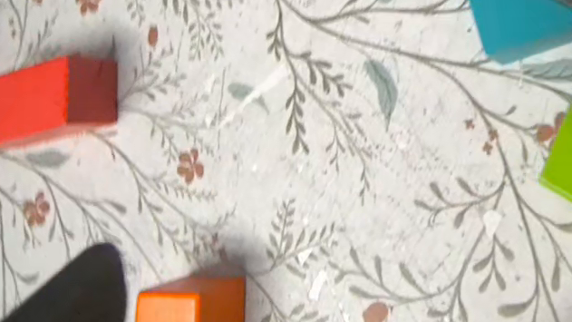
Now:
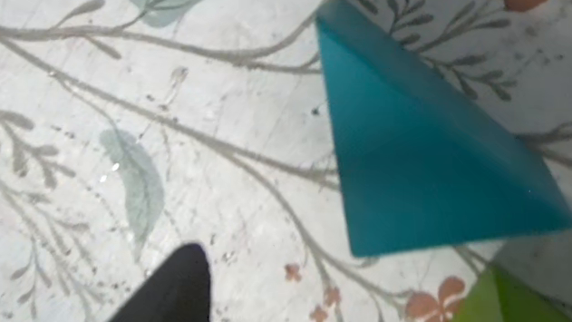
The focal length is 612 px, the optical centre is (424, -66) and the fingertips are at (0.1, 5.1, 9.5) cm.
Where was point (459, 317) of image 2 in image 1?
[566, 131]
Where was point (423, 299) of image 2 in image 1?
[546, 129]
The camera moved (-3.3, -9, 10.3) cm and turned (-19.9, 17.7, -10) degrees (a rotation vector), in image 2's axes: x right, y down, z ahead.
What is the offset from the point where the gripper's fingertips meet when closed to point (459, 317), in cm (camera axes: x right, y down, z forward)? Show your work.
Match in image 1: (566, 131)
Lens distortion: small
Without the rotation = (566, 131) rotated by (19.9, -17.7, 10) degrees = (355, -86)
Disparity in y = -86 − 317 = -403 px
Pixels from centre = -86 − (-66) = -20 px
Depth = (focal length × move down − pixels from centre × move ahead) ÷ disparity = (612 × (-9) − (-20) × 10.3) ÷ (-403) = (-5508 − (-206)) ÷ (-403) = -5302 ÷ (-403) = 13.2 cm
Right of the camera ≈ 0.8 cm
Down from the camera ≈ 7.7 cm
From the fingertips = (right, down, depth) − fingertips = (0.8, 7.7, 13.2) − (0.1, 5.1, 9.5) = (0.7, 2.6, 3.7) cm
Would the fingertips close on that exact spot? no
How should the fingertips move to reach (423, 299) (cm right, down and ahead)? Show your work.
Match in image 1: (546, 129)
Lens distortion: small
Without the rotation = (546, 129) rotated by (19.9, -17.7, 10) degrees = (337, -90)
Disparity in y = -90 − 299 = -389 px
Pixels from centre = -90 − (-66) = -24 px
Depth = (focal length × move down − pixels from centre × move ahead) ÷ disparity = (612 × (-9) − (-24) × 10.3) ÷ (-389) = (-5508 − (-247.2)) ÷ (-389) = -5260.8 ÷ (-389) = 13.5 cm
Right of the camera ≈ 0.0 cm
Down from the camera ≈ 7.5 cm
From the fingertips = (right, down, depth) − fingertips = (0.0, 7.5, 13.5) − (0.1, 5.1, 9.5) = (-0.1, 2.4, 4.0) cm
Would the fingertips close on that exact spot? no
